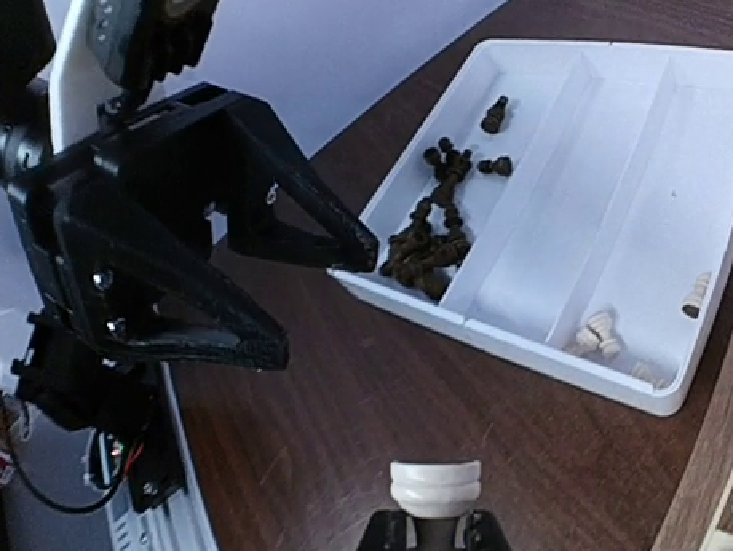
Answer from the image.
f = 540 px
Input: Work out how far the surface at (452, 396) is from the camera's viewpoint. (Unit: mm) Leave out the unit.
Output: 352
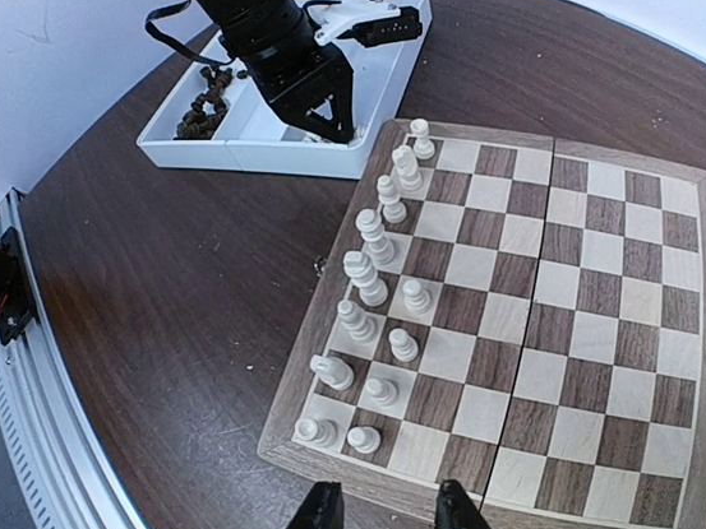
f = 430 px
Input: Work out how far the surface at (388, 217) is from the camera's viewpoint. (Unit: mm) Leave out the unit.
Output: 309
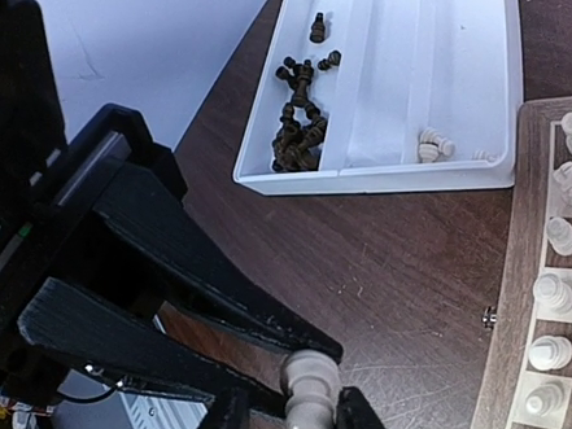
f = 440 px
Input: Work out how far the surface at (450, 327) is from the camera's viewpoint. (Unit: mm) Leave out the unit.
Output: 283
